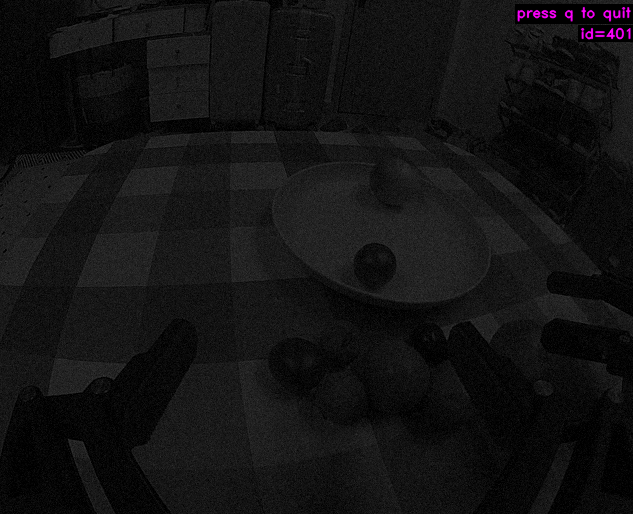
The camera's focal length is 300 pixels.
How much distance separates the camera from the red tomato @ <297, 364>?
about 164 mm
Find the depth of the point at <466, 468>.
about 139 mm
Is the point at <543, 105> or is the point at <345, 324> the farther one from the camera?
the point at <543, 105>
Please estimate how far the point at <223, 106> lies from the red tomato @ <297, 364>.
about 2065 mm
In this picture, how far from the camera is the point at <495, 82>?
about 2095 mm
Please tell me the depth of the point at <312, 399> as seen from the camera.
about 174 mm
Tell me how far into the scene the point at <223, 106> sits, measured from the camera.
about 1809 mm
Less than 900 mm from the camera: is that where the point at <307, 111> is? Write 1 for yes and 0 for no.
0
